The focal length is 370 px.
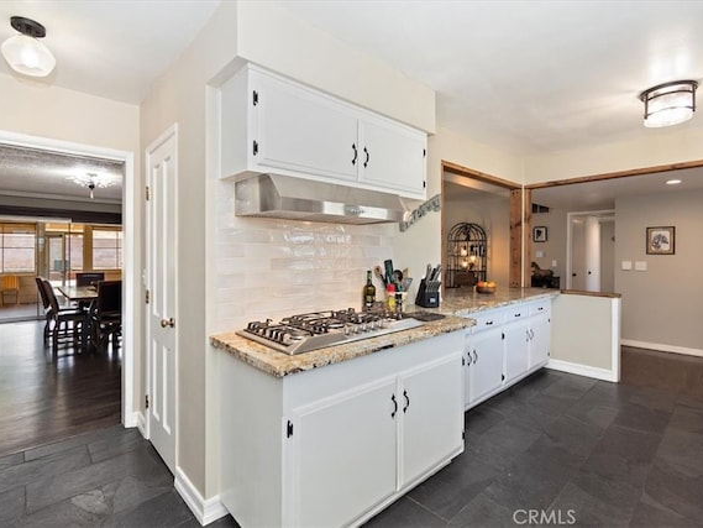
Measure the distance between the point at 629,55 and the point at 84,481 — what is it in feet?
13.4

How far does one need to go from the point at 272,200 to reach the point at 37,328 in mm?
7514

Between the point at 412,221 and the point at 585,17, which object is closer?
the point at 585,17

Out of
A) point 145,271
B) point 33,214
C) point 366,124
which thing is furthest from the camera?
point 33,214

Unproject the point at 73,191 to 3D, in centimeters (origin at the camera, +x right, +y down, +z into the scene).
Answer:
(-486, -127, 645)

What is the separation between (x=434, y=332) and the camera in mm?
2040

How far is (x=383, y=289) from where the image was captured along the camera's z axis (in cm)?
277

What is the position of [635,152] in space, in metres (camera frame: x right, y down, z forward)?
(2.89, -1.13, 3.74)

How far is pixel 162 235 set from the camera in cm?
236

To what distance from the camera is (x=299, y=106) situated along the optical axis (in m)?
1.88

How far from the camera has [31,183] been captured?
5.76 m

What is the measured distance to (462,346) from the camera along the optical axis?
2.35m

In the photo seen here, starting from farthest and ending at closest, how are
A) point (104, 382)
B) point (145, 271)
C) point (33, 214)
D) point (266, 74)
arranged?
point (33, 214) > point (104, 382) > point (145, 271) > point (266, 74)

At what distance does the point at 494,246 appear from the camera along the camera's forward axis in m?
6.85

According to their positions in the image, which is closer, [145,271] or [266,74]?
[266,74]

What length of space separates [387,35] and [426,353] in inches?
69.4

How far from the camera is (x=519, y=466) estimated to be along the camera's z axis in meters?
2.30

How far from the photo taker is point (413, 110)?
8.18 ft

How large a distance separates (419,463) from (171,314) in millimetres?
1674

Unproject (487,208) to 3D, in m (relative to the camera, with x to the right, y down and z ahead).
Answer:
(2.57, -1.05, 6.96)

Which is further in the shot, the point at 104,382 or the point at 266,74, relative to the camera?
the point at 104,382

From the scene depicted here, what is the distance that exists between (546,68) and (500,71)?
28 cm

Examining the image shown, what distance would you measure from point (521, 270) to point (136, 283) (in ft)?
13.7
